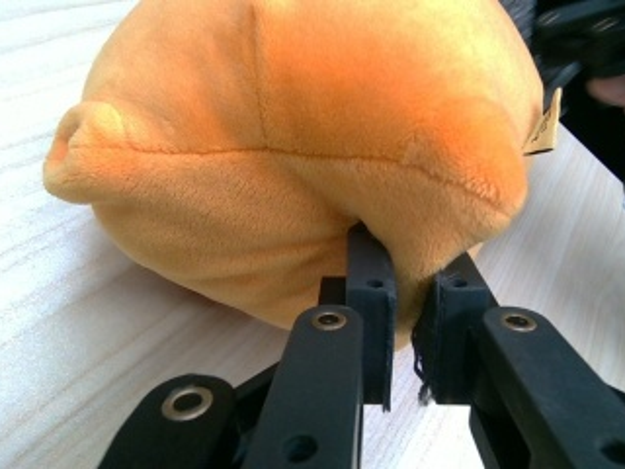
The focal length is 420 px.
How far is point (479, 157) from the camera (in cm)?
7.4
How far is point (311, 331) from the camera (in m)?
0.069
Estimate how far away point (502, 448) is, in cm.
6.9
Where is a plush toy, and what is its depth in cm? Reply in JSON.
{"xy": [280, 122], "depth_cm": 9.9}
